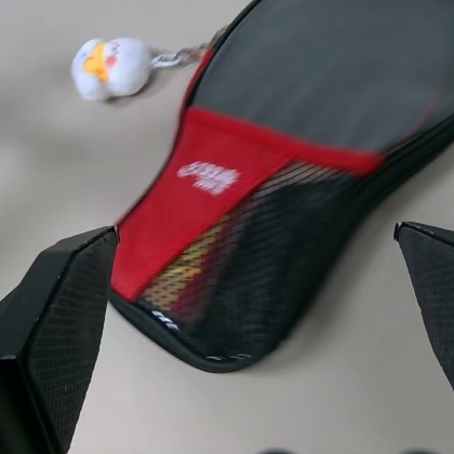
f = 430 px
- For a two-finger grasp, how wide is the fuzzy white-yellow charm near column 111, row 66, in mm? Roughly is fine. Digits only.
= 41
- Camera-to-fuzzy white-yellow charm near column 111, row 66 range, in mm? Roughly is fine. Digits only.
= 321
- how long the fuzzy white-yellow charm near column 111, row 66 in real life
Give it in mm. Roughly is fine. Digits only.
= 62
